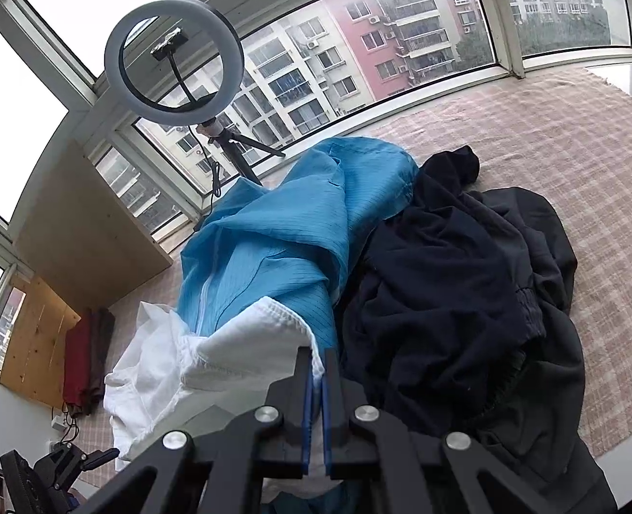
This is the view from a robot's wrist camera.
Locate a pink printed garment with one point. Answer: no pink printed garment in view
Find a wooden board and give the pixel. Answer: (89,231)
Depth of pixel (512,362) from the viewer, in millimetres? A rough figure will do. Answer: 172 millimetres
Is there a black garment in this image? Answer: yep
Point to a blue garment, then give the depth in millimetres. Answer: (278,241), 285 millimetres
